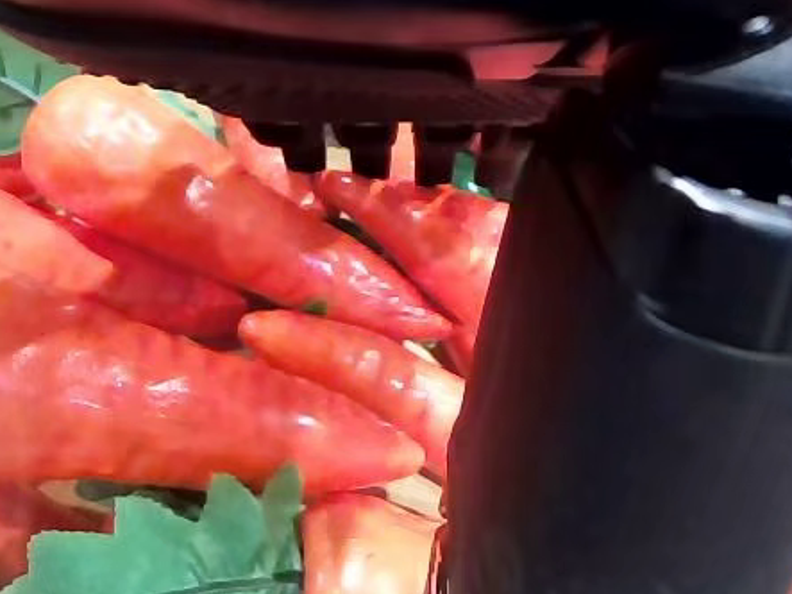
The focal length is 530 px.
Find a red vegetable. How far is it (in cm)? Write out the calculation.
Pixel: (111, 154)
Opposite edges: (36, 108), (428, 339)
Apparent size = sqrt((428 - 36)^2 + (339 - 108)^2) = 455 px
True size ≈ 12.2 cm
Distance from the camera = focal length * true size / apparent size = 530 * 12.2 / 455 = 14.2 cm
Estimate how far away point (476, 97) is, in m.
0.067
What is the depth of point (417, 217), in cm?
16.0
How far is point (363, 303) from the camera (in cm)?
15.5
